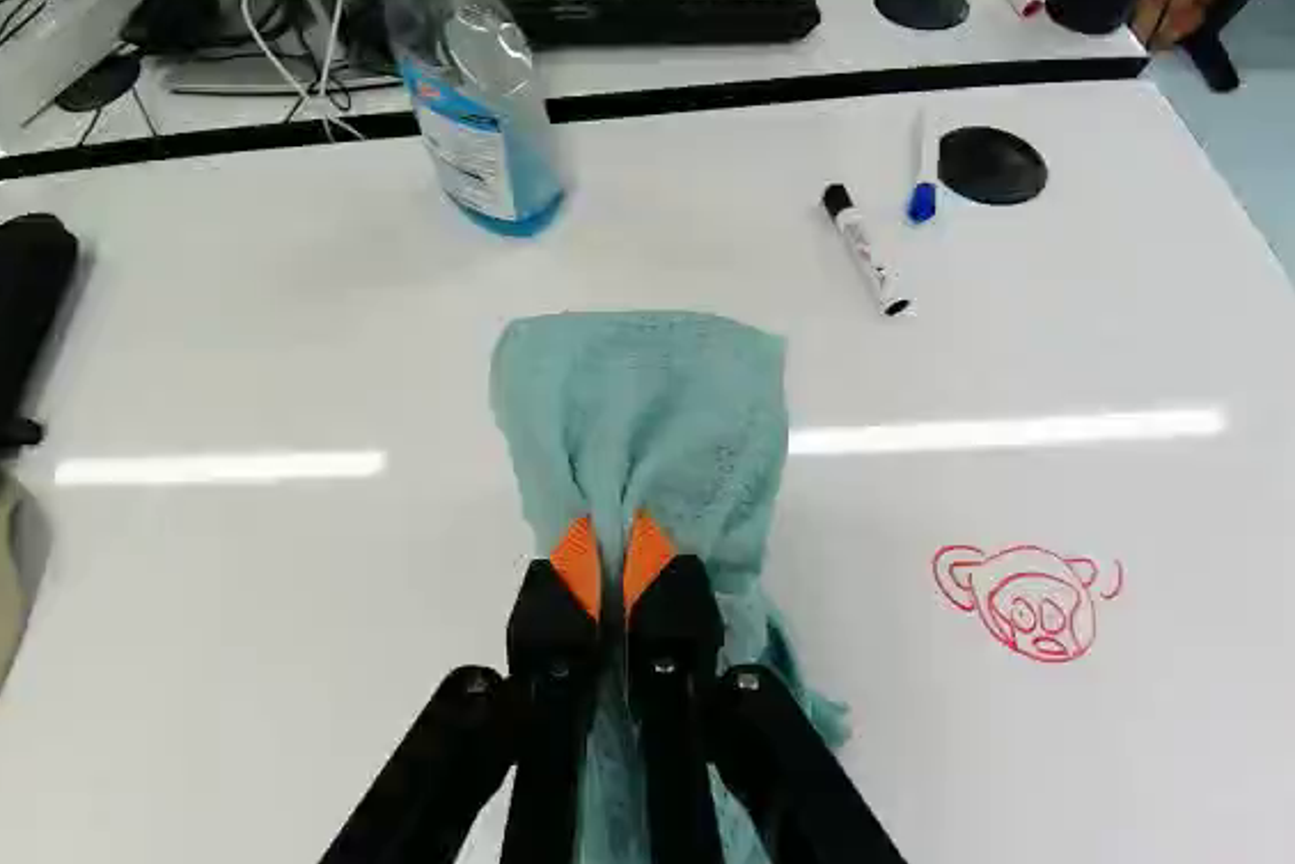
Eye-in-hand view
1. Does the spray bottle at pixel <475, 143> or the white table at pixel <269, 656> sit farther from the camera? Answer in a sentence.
I think the spray bottle.
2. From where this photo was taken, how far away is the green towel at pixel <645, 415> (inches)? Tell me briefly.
Maybe 6.1 inches.
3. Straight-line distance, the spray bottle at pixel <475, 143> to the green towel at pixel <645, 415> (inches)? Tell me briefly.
About 11.8 inches.
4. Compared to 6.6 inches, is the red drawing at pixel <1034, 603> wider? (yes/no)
no
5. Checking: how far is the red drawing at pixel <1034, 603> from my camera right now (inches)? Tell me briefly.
Looks like 12.1 inches.
